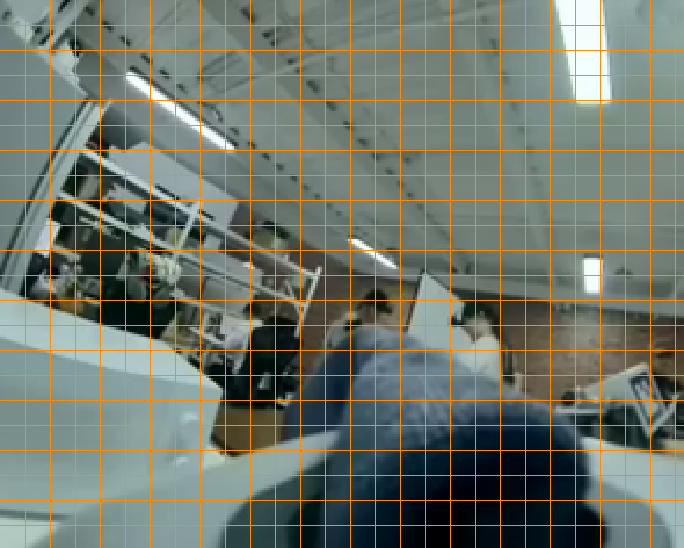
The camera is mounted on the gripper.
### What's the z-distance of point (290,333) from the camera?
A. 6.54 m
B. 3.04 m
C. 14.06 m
B

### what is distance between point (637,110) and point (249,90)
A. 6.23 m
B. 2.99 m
B

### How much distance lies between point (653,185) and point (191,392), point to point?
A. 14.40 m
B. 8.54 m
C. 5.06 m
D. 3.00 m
D

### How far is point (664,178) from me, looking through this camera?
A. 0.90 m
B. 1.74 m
B

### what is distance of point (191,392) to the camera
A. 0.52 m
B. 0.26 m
A

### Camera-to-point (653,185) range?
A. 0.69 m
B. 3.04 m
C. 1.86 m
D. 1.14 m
C

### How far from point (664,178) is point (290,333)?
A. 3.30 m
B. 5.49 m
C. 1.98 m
A

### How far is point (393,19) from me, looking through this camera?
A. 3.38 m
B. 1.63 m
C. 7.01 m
B

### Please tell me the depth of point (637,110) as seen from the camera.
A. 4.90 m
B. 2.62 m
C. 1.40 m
C

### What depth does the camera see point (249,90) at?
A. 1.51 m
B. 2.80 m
B

